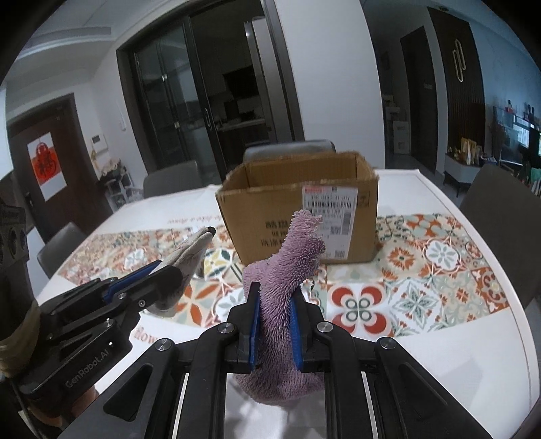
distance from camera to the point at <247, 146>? 10.9 feet
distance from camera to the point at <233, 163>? 11.7 feet
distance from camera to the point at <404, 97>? 7.7 feet
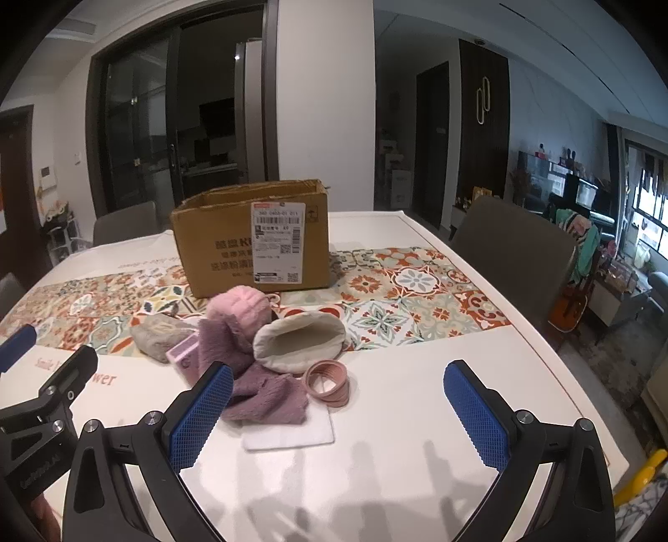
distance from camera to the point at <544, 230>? 1.2 feet
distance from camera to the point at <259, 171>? 4.9 feet
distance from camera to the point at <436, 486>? 0.5 feet
